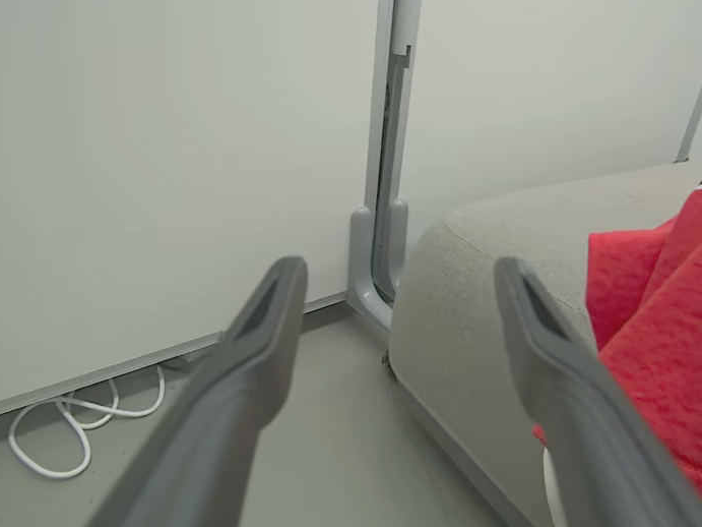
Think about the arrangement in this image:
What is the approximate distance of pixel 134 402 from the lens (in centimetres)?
77.6

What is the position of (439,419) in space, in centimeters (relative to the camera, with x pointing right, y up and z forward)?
(10.6, -18.5, 59.3)

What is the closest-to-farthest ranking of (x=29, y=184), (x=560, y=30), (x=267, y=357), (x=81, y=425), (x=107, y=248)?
(x=267, y=357) → (x=29, y=184) → (x=107, y=248) → (x=81, y=425) → (x=560, y=30)

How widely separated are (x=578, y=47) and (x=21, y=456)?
1.130 m

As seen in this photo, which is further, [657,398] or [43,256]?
[43,256]

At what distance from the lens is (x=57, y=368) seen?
0.692m

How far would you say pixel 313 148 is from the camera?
0.738 meters

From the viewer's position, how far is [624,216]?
1.757 feet

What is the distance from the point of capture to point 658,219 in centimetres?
52.2

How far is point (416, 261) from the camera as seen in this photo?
611 millimetres

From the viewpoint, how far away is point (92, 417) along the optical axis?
2.457ft

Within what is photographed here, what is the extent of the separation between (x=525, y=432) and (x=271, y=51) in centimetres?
54.0

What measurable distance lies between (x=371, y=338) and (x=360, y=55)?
485 millimetres

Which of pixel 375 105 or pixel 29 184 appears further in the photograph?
pixel 375 105

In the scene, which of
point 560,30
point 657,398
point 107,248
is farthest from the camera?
point 560,30

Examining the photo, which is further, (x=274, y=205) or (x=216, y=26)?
(x=274, y=205)

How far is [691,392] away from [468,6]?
74.4 cm

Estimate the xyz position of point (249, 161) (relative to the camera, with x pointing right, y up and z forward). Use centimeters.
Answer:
(-13.7, 14.1, 69.4)

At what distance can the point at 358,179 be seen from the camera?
80.9cm

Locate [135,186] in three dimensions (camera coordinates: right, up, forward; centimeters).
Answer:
(-25.9, 9.5, 63.3)

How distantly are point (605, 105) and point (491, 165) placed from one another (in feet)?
1.191

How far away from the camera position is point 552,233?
1.685 feet

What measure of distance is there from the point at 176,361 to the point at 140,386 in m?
0.059
